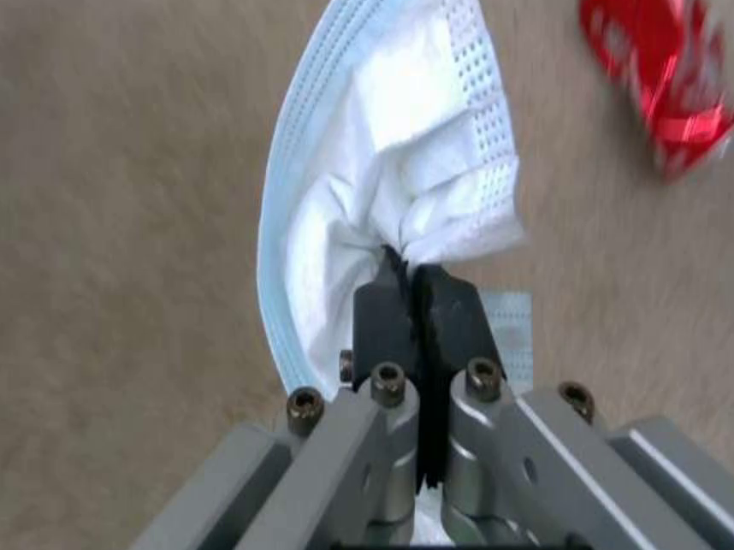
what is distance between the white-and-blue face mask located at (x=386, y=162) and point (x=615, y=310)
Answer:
~8.2 in
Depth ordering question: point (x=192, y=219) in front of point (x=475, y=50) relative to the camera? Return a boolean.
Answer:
false
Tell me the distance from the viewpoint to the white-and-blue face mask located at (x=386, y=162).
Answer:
~5.2 in
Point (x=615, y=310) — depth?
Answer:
~10.4 in
